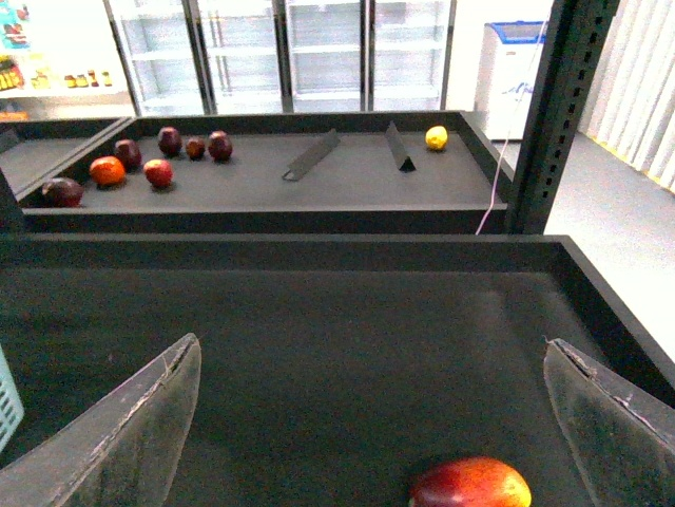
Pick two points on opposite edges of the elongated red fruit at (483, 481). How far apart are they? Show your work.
Real size ~ 11.0 cm
Opposite edges: (415, 481), (526, 481)
Size in pixels = 526 - 415 = 111 px
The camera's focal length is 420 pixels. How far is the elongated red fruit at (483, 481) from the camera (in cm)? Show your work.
Distance from the camera = focal length * real size / size in pixels = 420 * 11.0 / 111 = 41.6 cm
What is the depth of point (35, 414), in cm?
53.9
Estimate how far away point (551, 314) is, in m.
0.702
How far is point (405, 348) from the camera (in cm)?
64.0
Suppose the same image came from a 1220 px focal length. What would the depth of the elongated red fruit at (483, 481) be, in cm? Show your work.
Distance from the camera = focal length * real size / size in pixels = 1220 * 11.0 / 111 = 120.9 cm
